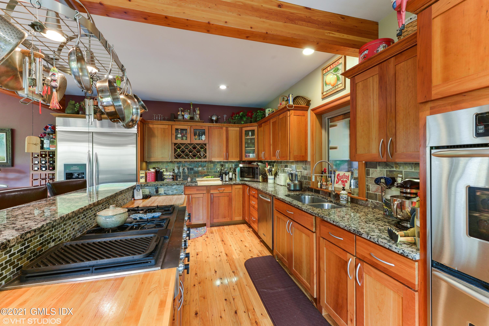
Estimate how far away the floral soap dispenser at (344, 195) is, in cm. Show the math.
Edges: (343, 186), (343, 203)
Real size: about 17.0 cm
Size in the image = 203 - 186 = 17 px
Focal length: about 190 px
Depth = focal length * real size / size in the image = 190 * 17.0 / 17 = 190.0 cm
